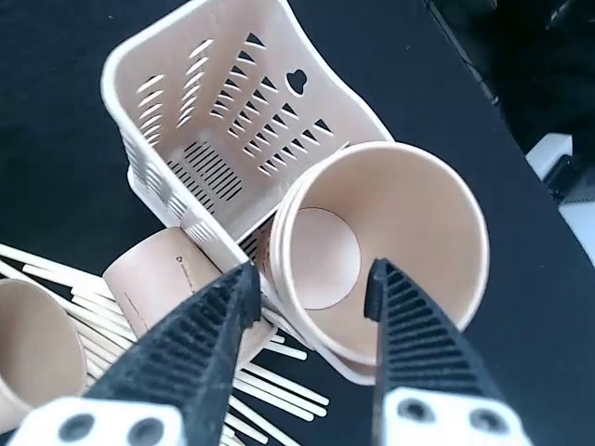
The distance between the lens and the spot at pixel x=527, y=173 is 0.39 m.
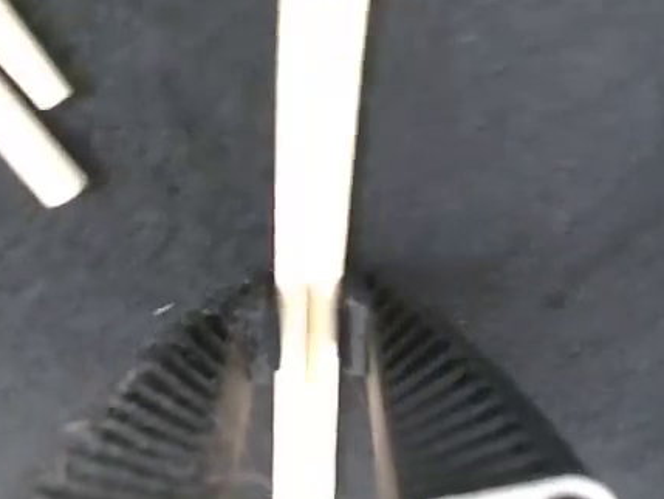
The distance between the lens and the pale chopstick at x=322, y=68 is 0.10 m.
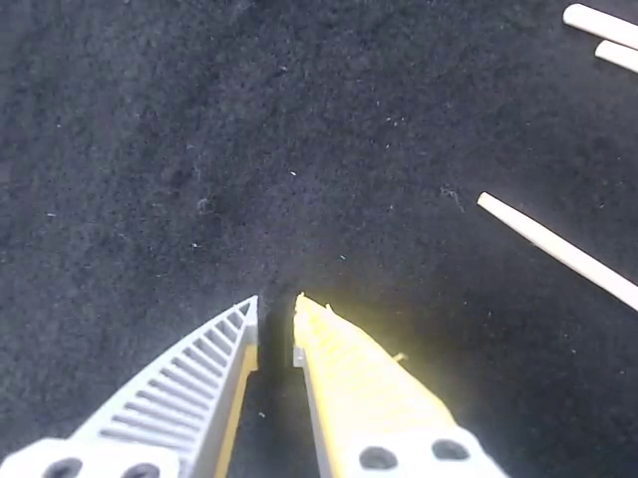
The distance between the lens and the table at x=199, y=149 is 0.13 m.
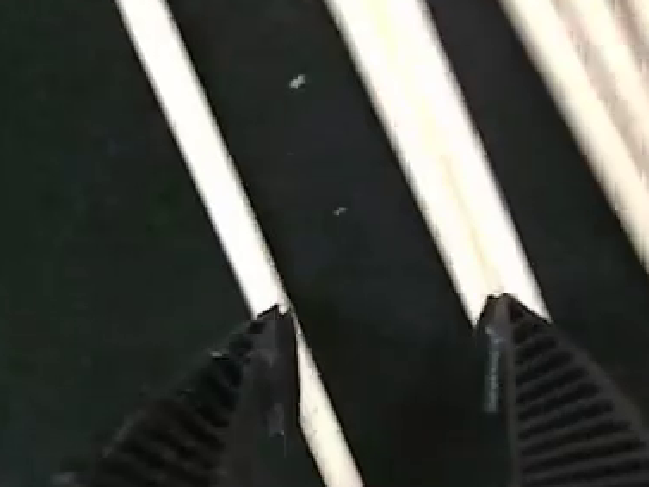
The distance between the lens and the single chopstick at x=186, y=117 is 0.12 m.
